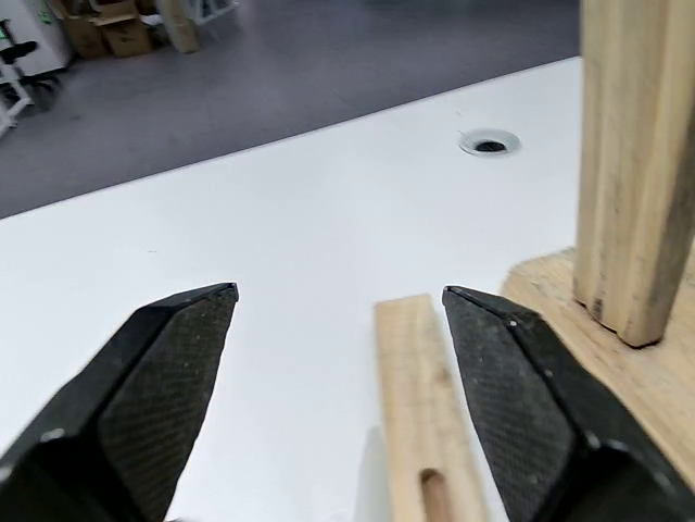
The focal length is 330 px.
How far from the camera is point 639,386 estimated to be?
5.80 inches

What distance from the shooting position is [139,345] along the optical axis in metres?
0.061

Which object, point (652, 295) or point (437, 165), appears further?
point (437, 165)

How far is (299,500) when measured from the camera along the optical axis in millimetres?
154

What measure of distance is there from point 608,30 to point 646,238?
0.233ft

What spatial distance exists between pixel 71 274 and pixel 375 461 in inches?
11.75

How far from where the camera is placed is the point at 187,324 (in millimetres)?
72

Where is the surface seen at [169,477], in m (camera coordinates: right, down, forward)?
(-0.035, 0.040, 0.066)

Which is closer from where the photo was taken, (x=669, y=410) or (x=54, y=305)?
(x=669, y=410)

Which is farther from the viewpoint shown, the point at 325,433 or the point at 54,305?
the point at 54,305

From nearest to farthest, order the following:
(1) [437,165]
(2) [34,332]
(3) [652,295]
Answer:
(3) [652,295]
(2) [34,332]
(1) [437,165]

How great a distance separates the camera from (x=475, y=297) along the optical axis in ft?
0.273

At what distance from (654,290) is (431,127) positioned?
340 millimetres

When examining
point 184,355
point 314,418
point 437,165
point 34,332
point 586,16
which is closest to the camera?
point 184,355

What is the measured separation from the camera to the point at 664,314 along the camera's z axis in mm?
144

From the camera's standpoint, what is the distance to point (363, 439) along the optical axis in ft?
0.556

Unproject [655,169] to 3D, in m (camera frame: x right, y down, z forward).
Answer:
(0.096, -0.034, 0.102)

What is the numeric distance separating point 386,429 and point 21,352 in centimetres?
26.4

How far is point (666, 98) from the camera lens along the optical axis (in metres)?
0.088

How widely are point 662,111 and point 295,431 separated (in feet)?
0.631

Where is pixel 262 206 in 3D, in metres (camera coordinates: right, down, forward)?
(-0.086, -0.073, 0.332)

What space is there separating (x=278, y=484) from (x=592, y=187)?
0.188 meters

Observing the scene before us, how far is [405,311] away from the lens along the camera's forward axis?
7.68 inches
